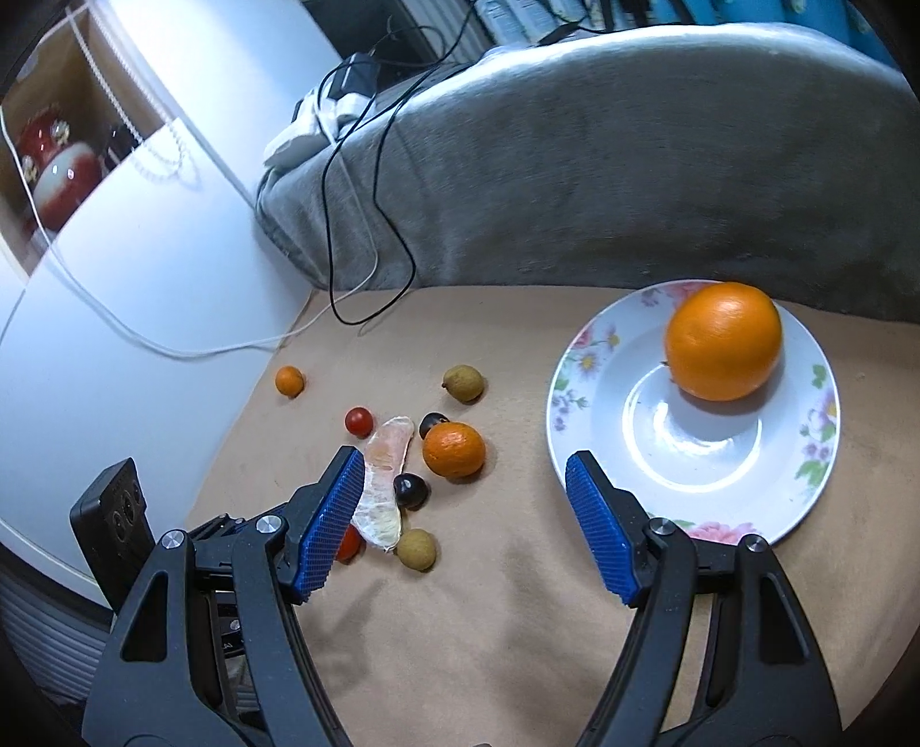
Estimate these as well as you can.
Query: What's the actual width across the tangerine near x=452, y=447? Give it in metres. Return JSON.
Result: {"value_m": 0.040}
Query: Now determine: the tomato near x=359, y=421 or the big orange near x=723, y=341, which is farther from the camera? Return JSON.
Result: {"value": "tomato"}
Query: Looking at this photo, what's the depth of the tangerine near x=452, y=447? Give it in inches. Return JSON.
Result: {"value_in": 8.3}
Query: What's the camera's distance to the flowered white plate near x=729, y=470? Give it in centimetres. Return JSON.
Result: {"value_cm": 14.7}
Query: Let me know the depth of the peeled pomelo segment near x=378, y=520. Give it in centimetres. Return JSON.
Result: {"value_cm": 22.0}
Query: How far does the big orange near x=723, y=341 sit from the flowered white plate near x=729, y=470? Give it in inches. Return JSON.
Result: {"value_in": 2.9}
